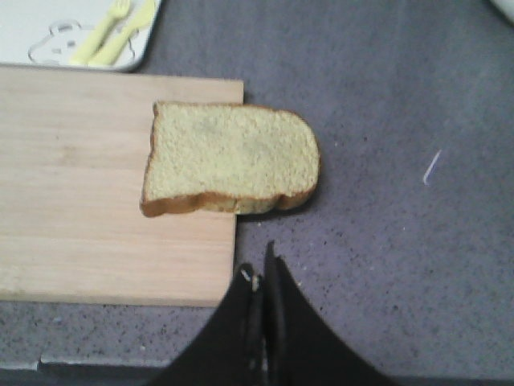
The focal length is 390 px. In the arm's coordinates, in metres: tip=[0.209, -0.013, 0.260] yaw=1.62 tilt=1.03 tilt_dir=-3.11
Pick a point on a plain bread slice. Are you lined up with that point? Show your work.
Plain bread slice: at (228, 159)
Spot straight below the gripper: below the image
Offset right in the image ≈ -0.022 m
Offset up in the image ≈ 0.166 m
Image right, in the arm's axes = (cos(yaw), sin(yaw)) = (cos(1.62), sin(1.62)) = (-0.049, 0.999)
Image up, in the arm's axes = (-sin(yaw), cos(yaw)) = (-0.999, -0.049)
Move = offset right × image right + offset up × image up = -0.022 × (-0.049, 0.999) + 0.166 × (-0.999, -0.049) = (-0.165, -0.030) m
Goal = tip + move = (0.209, -0.013) + (-0.165, -0.030) = (0.044, -0.043) m
Length of the move = √((-0.165)² + (-0.030)²) = 0.168 m
Lined up (within 0.02 m)? 0.168 ≥ 0.02, so no
